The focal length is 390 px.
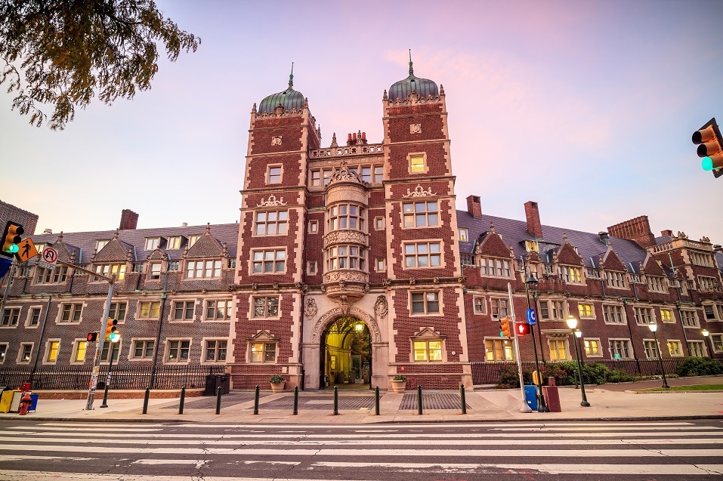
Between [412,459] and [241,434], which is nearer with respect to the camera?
[412,459]

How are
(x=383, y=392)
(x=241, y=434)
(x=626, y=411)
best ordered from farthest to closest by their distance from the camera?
(x=383, y=392), (x=626, y=411), (x=241, y=434)

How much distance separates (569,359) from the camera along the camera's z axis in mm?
35562

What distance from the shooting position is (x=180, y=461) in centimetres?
845

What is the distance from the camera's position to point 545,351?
3516 cm

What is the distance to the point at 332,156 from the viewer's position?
34719 millimetres

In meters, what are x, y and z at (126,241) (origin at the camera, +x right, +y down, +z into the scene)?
(-26.32, 0.08, 43.59)

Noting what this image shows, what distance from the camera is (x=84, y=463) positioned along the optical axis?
28.0ft

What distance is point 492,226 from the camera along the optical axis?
3697cm

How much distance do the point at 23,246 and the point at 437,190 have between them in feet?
87.4

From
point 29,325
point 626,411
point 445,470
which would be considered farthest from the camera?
point 29,325

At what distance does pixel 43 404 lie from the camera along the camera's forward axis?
21359 millimetres

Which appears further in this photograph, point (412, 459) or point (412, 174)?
point (412, 174)

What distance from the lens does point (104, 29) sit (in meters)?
7.91

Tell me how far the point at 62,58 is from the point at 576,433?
1494cm

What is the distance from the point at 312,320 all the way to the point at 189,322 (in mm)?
13160

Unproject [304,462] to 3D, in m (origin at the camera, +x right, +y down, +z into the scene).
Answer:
(-1.21, 4.69, 8.21)

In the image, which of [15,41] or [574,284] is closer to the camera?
[15,41]

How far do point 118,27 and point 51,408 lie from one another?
19.7 metres

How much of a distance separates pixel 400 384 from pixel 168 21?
2380 cm

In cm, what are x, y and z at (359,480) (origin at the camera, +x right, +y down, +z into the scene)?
(-4, 420, 680)

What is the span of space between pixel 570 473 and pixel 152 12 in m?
12.0

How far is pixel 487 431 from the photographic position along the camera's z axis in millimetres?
11625
